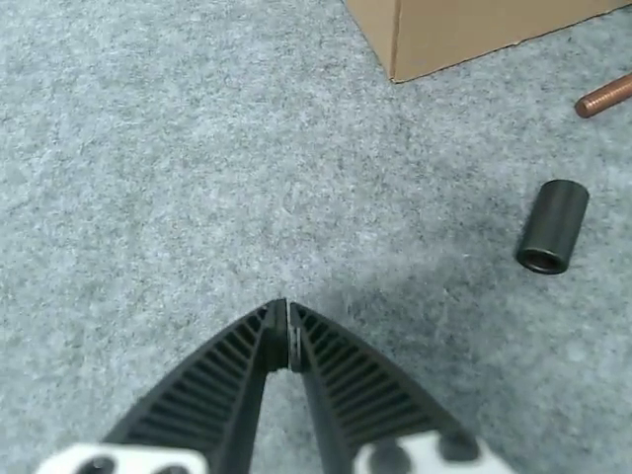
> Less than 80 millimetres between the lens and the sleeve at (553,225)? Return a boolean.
False
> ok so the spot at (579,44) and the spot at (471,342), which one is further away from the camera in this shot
The spot at (579,44).
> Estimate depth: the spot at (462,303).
159 millimetres.
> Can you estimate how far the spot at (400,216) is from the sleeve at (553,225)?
51 millimetres.
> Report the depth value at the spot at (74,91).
211 millimetres.
